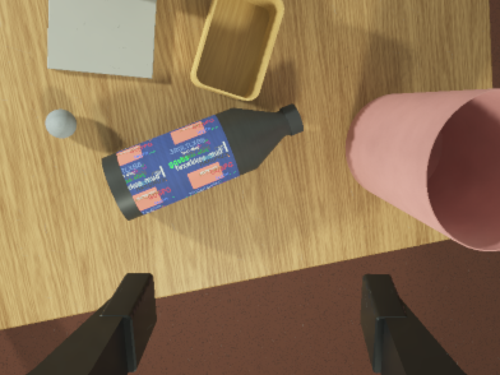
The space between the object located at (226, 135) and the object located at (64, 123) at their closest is 4 centimeters.
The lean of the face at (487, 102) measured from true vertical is 2 degrees.
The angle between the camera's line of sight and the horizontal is 76 degrees.
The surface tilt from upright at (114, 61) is 90 degrees.
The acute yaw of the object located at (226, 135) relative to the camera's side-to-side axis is 21 degrees.
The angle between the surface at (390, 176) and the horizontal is 88 degrees.
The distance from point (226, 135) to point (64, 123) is 15 centimeters.
